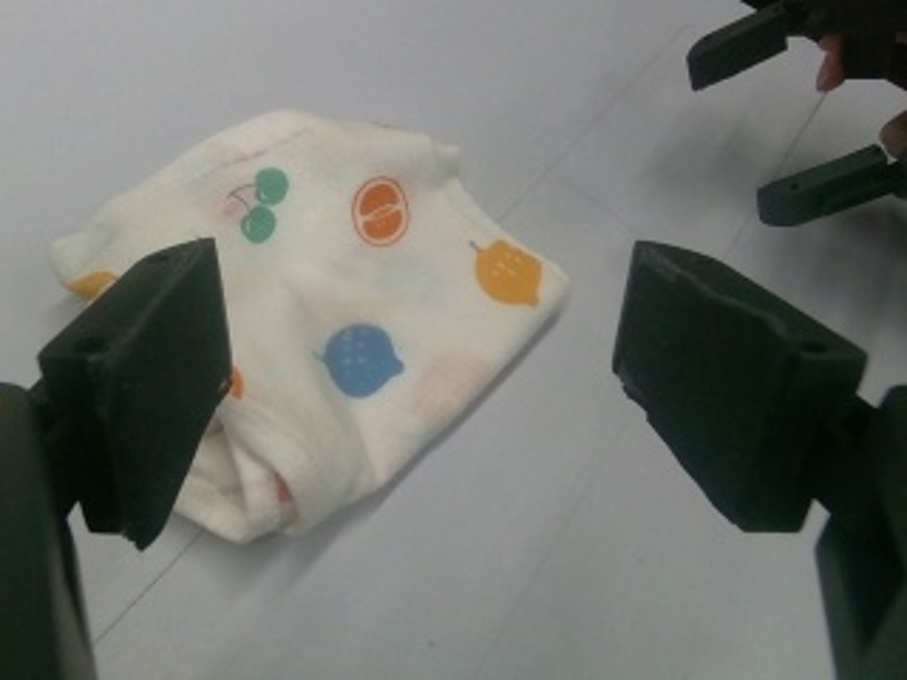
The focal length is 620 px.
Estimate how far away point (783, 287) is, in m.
0.290
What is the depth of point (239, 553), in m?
0.189
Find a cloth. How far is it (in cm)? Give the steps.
Position in the image: (389, 298)
Endpoints: (207, 139), (413, 458)
Apparent span = sqrt((413 - 207)^2 + (458 - 139)^2) = 380 px
Physical span: about 13.7 cm
Distance = focal length * physical span / apparent span = 620 * 13.7 / 380 = 22.4 cm
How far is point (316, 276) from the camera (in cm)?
22.5
